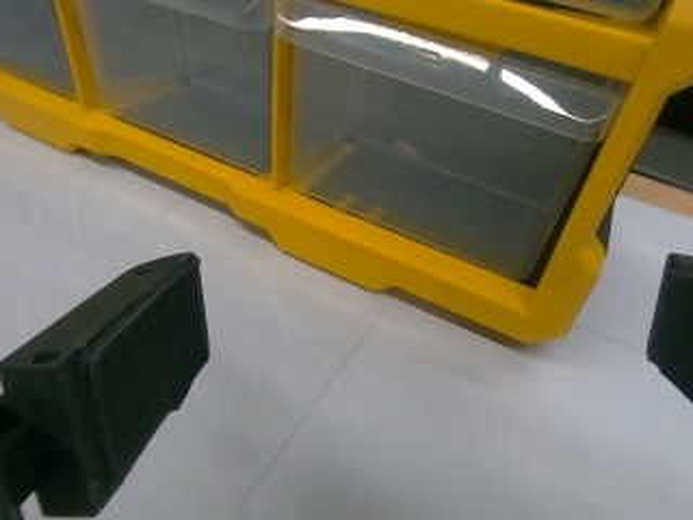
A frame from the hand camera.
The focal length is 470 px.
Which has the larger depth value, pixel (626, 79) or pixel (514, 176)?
Pixel (514, 176)
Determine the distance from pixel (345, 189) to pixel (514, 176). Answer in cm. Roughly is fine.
7 centimeters
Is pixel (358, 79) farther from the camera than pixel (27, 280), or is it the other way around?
Pixel (27, 280)
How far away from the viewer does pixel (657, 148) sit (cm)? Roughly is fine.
131 centimeters
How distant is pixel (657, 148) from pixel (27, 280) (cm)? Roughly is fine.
156 centimeters
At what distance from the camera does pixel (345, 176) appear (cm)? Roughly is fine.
20 centimeters
